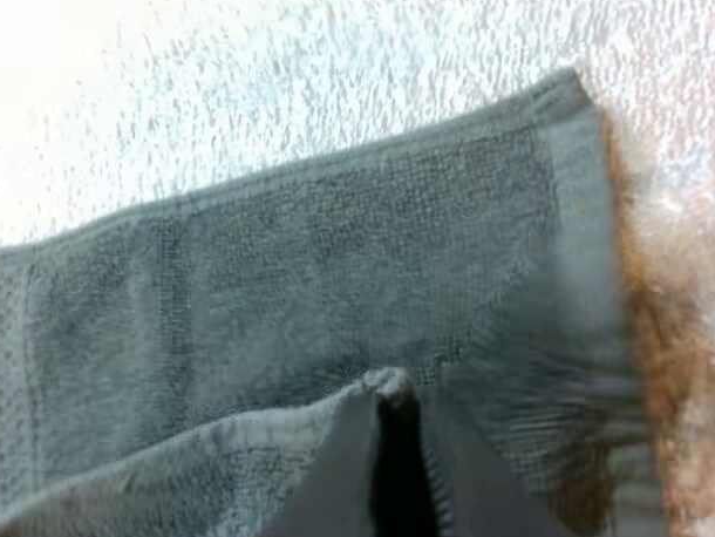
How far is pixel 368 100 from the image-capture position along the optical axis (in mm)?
212

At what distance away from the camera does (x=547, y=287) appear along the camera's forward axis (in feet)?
0.467

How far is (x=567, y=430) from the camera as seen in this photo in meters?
0.136

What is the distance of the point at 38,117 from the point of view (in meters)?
0.284

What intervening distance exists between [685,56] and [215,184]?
0.131 m

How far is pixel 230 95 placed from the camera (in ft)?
0.782

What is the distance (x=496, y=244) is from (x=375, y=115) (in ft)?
0.253

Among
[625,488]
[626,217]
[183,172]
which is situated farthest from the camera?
[183,172]

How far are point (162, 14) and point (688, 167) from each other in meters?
0.182

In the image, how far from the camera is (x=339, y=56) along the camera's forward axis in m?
0.219

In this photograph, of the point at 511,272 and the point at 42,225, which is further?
the point at 42,225

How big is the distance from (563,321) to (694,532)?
0.066 metres

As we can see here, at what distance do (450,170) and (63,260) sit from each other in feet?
0.376

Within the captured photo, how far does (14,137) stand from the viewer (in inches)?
11.40

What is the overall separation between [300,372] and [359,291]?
0.024 meters

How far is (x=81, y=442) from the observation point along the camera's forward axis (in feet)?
0.629

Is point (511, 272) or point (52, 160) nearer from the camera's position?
point (511, 272)

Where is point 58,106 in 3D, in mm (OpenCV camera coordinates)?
(-114, -62, 278)

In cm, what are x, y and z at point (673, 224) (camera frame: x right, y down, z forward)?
(7.5, -1.0, 16.9)

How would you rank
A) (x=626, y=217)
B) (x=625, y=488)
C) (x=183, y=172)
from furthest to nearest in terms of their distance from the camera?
(x=183, y=172), (x=626, y=217), (x=625, y=488)

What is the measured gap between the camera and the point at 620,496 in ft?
0.433

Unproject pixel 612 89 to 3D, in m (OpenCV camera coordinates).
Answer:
(0.064, -0.045, 0.179)

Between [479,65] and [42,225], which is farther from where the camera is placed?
[42,225]
